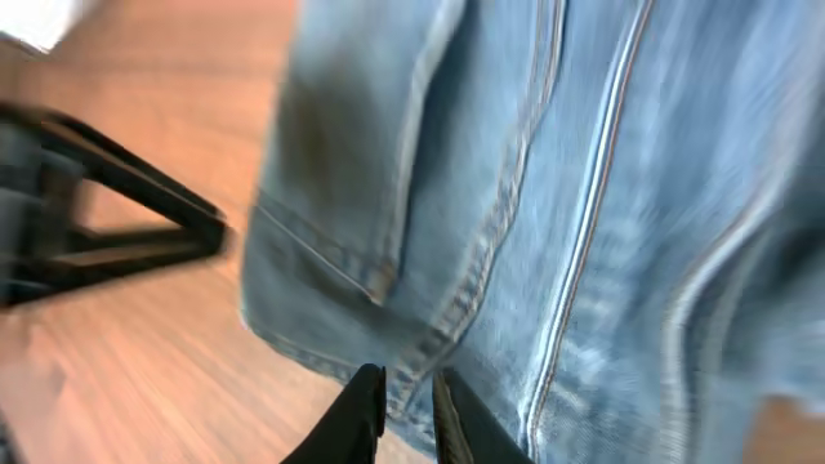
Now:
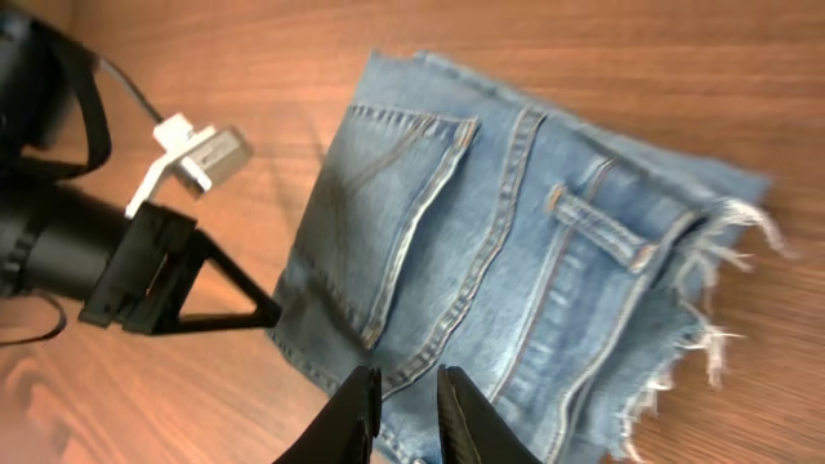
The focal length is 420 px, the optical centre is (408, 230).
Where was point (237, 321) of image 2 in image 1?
moved
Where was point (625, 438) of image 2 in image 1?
out of view
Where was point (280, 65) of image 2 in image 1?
out of view
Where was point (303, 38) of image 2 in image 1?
out of view
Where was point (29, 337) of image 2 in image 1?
hidden
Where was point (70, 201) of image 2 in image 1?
moved
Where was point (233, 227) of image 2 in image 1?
[203, 166]
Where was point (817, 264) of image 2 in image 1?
out of view
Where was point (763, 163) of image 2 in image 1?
out of view
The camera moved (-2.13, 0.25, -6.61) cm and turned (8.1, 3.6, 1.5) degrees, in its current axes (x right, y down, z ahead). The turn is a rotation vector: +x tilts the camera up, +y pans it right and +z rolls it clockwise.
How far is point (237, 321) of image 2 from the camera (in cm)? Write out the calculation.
Same point in image 1: it moved, so can't triangulate
Estimated depth ≈ 25.9 cm
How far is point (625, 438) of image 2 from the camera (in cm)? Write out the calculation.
Same point in image 1: out of view, so can't triangulate
Estimated depth ≈ 20.4 cm
